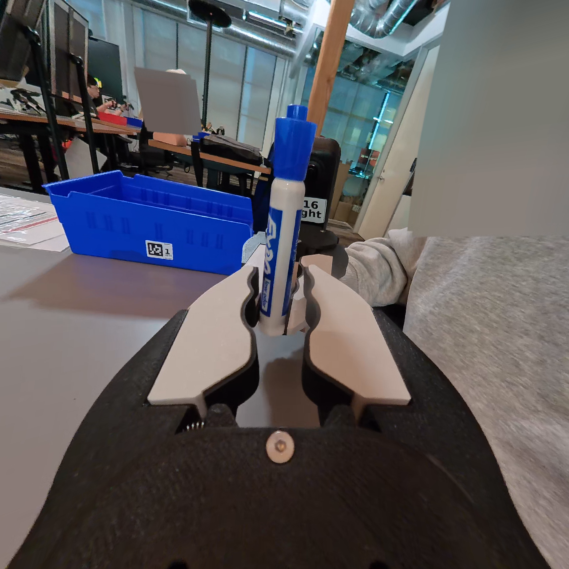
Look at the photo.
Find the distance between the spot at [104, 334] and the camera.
Seen from the camera, the spot at [104, 334] lies at a depth of 261 mm.

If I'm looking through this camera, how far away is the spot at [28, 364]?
The depth at the spot at [28, 364] is 215 mm.

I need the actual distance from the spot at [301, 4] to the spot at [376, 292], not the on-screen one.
The 3D distance between the spot at [301, 4] and the spot at [376, 292] comes to 5072 mm.

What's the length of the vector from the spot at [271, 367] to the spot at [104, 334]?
The straight-line distance between the spot at [271, 367] and the spot at [104, 334] is 186 mm.

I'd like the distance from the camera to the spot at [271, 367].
The range from the camera to the spot at [271, 367] is 273 mm.

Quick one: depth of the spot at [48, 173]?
The z-distance from the camera to the spot at [48, 173] is 2503 mm.

